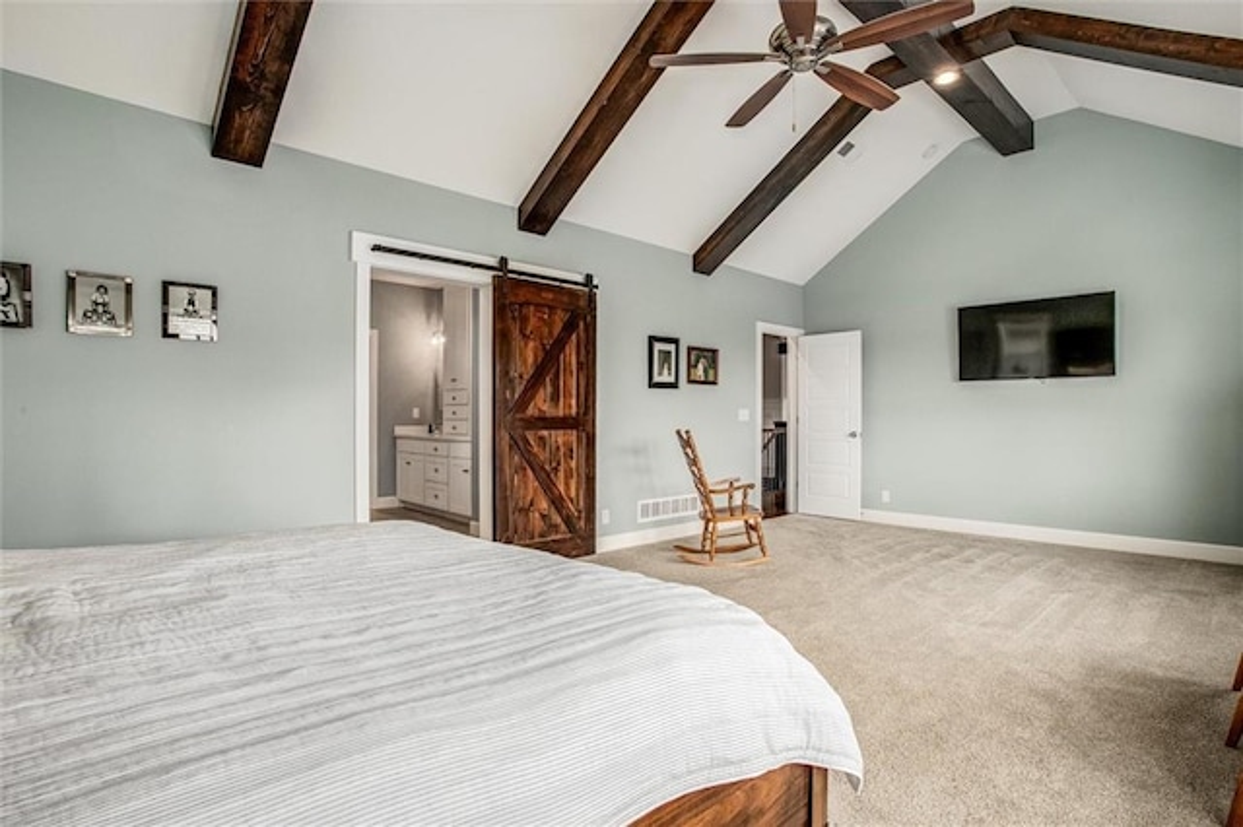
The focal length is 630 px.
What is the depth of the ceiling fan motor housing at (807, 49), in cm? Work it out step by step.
Edges: (769, 37), (837, 37)
Real size ≈ 32.9 cm
Apparent size = 837 - 769 = 68 px
Distance = focal length * real size / apparent size = 630 * 32.9 / 68 = 304.8 cm
